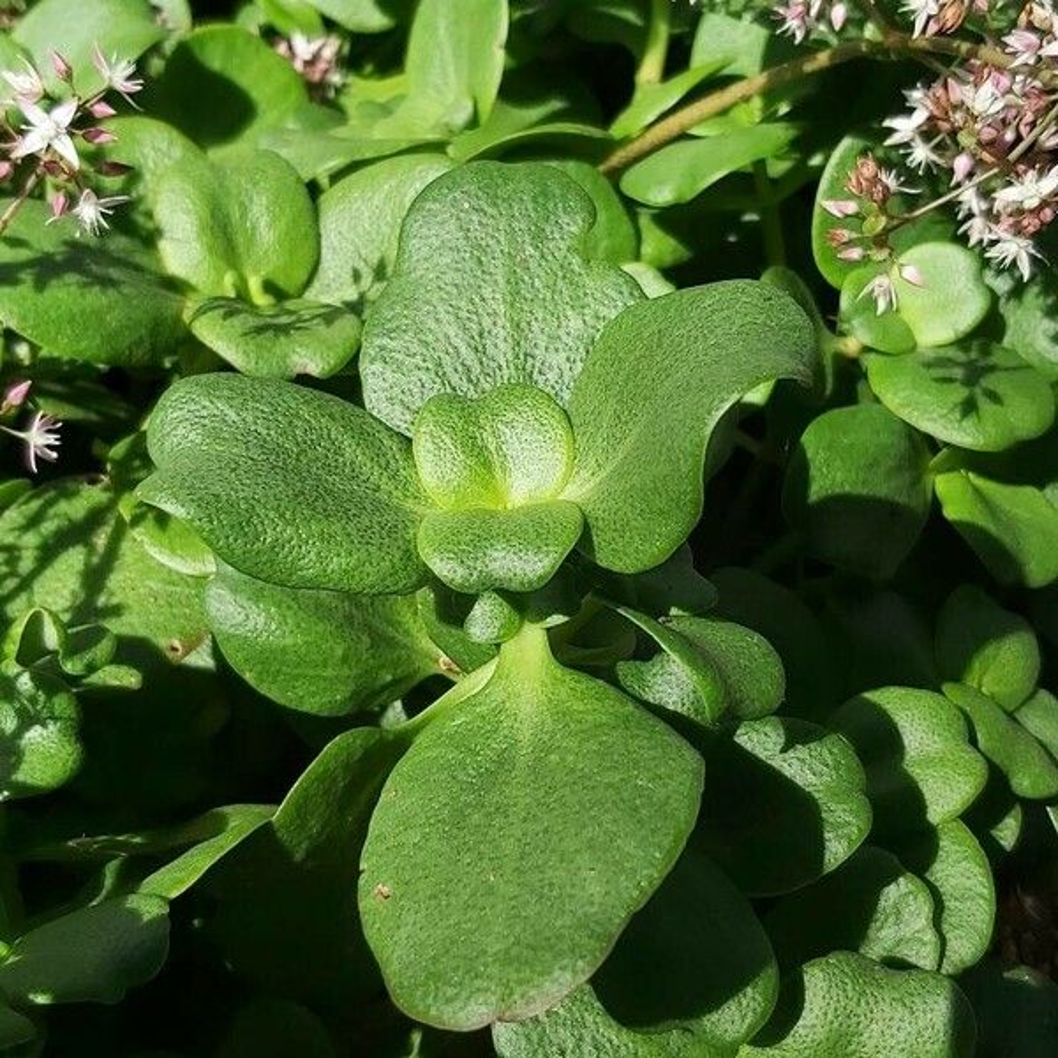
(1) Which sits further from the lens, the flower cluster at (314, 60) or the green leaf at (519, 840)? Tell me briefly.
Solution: The flower cluster is deeper.
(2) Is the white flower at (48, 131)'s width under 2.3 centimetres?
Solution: yes
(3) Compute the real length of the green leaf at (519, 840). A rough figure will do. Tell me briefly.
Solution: Estimated 4 centimetres.
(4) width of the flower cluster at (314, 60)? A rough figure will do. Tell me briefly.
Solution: Around 1 centimetre across.
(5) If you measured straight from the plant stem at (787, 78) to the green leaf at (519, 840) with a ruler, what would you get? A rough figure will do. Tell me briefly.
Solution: Approximately 13 centimetres.
